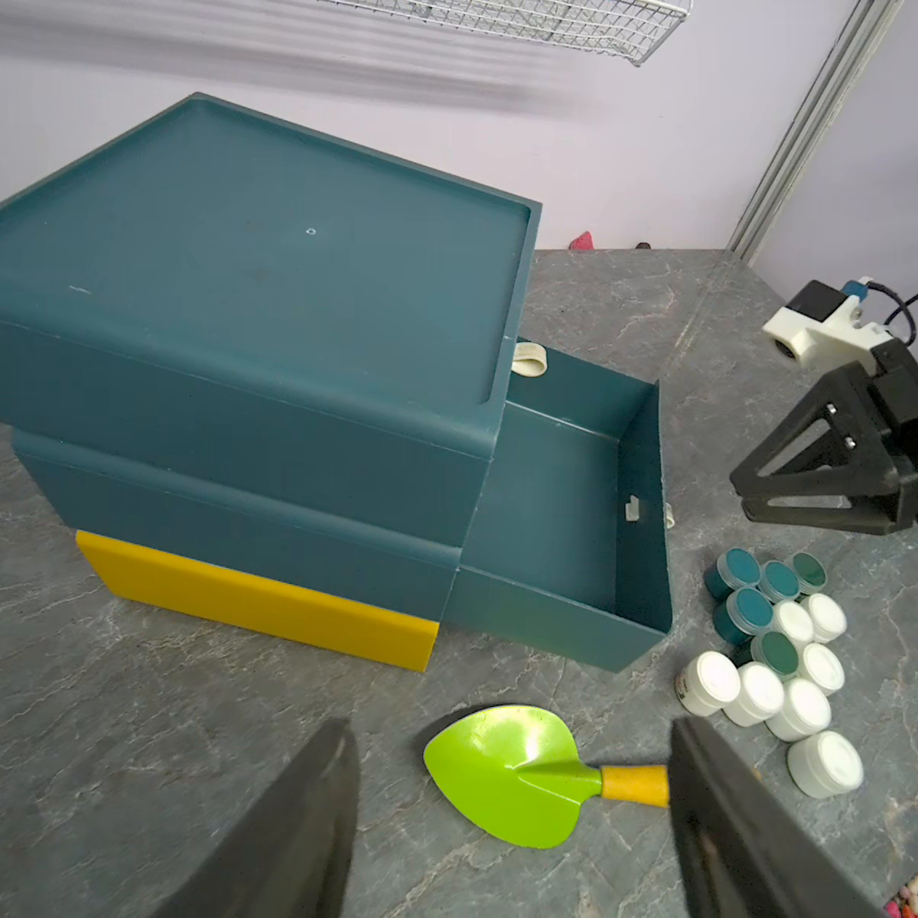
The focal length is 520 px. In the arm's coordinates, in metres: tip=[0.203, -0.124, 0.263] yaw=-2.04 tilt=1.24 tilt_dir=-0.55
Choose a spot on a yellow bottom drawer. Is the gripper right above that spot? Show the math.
Yellow bottom drawer: at (258, 598)
Going straight down, the gripper lands at: (395, 893)
Gap right in the picture ~ -0.100 m
Gap up in the picture ~ 0.118 m
Picture right, in the arm's axes = (cos(yaw), sin(yaw)) = (cos(-2.04), sin(-2.04)) = (-0.452, -0.892)
Picture up, in the arm's axes = (-sin(yaw), cos(yaw)) = (0.892, -0.452)
Move = gap right * picture right + gap up * picture up = -0.100 * (-0.452, -0.892) + 0.118 * (0.892, -0.452) = (0.150, 0.036) m
New position = tip + move = (0.203, -0.124) + (0.150, 0.036) = (0.353, -0.088) m
Length of the move = sqrt(0.150**2 + 0.036**2) = 0.154 m
Lined up (within 0.02 m)? 0.154 >= 0.02, so no
